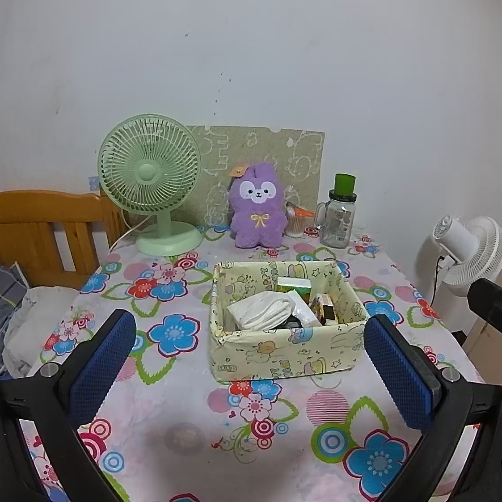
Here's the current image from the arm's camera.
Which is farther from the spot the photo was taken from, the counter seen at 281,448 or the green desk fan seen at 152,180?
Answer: Of the counter seen at 281,448 and the green desk fan seen at 152,180, the more distant from the viewpoint is the green desk fan.
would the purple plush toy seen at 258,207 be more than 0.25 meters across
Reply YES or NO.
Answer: NO
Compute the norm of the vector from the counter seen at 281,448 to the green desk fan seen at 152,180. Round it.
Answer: The straight-line distance between the counter seen at 281,448 and the green desk fan seen at 152,180 is 50 centimeters.
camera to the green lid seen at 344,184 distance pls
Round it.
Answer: From the lens, the green lid seen at 344,184 is about 64 centimeters away.
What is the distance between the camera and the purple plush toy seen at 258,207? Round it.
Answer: From the viewpoint of this photo, the purple plush toy seen at 258,207 is 67 centimeters away.
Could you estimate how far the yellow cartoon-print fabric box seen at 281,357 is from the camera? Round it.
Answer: The yellow cartoon-print fabric box seen at 281,357 has a depth from the camera of 31 centimeters.
